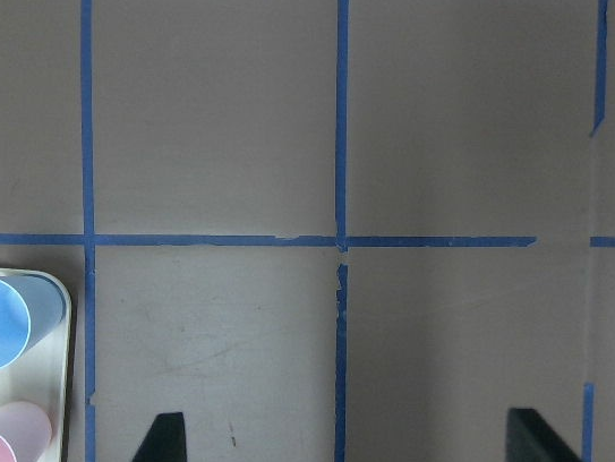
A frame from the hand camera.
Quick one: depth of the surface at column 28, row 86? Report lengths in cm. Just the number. 48.9
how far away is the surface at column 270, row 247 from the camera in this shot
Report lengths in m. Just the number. 0.499
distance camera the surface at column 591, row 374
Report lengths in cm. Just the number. 50.9
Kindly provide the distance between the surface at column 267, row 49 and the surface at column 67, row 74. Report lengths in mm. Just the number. 189
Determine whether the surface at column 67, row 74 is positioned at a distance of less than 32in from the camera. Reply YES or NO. YES
